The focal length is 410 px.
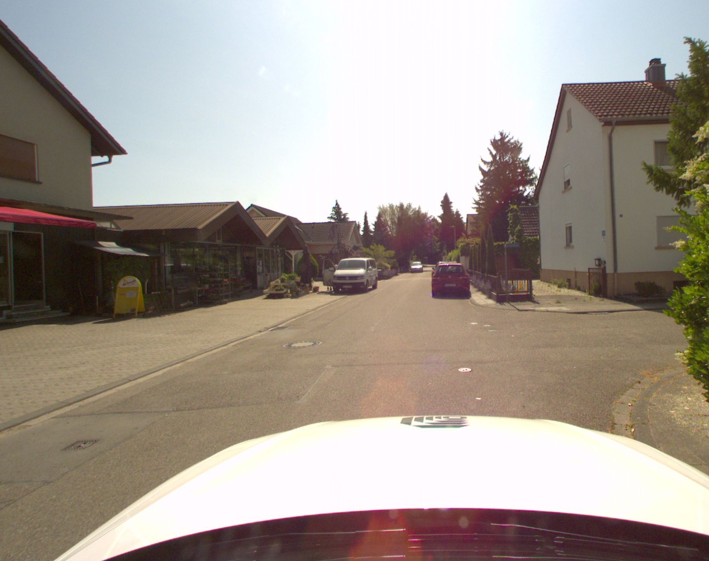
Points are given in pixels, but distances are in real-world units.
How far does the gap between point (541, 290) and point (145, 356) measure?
14947 millimetres

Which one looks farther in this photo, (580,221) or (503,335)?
(580,221)

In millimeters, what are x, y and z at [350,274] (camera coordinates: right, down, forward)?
(77, -365, 22764)

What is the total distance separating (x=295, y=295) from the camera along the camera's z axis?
2236cm

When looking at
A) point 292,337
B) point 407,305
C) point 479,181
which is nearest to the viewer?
point 292,337

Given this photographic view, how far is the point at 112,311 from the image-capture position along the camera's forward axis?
15.1 meters

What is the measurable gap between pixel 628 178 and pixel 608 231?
2071 mm

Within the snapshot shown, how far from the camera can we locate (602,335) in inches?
294

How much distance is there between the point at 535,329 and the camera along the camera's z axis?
8384mm

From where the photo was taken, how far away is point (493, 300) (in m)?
14.8

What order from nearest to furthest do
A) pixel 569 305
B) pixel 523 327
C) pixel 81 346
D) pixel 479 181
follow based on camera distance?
pixel 523 327, pixel 81 346, pixel 569 305, pixel 479 181

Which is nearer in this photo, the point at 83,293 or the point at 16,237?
the point at 16,237

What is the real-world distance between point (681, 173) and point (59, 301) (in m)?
18.2

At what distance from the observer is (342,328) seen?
34.0 ft

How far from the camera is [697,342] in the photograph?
281 cm

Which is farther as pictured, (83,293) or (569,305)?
(83,293)

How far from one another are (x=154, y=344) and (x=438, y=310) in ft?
25.0

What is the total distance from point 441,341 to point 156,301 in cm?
1354

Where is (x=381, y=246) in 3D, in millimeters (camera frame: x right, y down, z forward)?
(4716, -5098, 60560)

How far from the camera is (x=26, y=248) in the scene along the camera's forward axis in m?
15.6

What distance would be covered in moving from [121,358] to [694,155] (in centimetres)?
993

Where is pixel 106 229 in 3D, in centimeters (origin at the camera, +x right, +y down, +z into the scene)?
(-933, -203, 1792)

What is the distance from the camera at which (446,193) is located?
67.7 m
